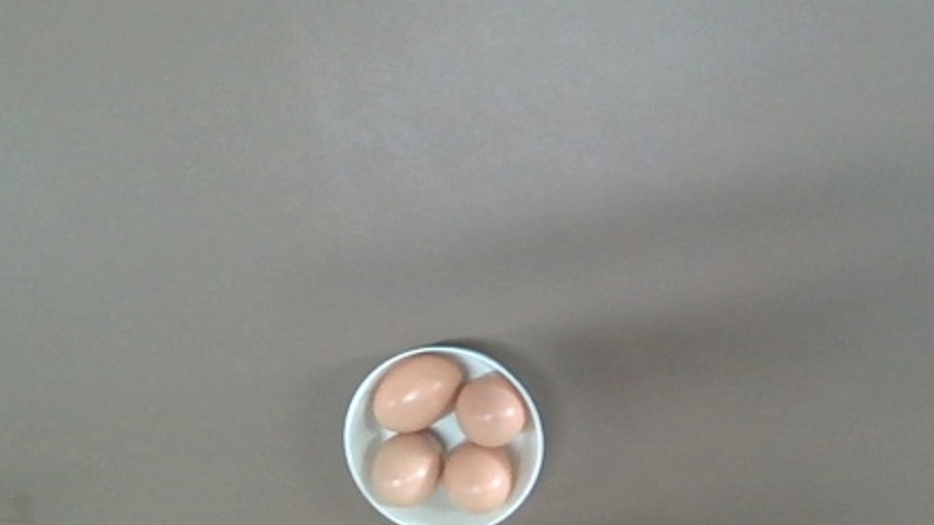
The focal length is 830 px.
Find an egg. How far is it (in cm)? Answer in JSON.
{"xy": [416, 391], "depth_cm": 49.6}
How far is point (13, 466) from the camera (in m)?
0.569
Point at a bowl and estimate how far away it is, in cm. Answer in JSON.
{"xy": [436, 519], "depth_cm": 50.7}
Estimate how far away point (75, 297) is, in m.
0.544
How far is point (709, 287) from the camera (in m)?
0.511
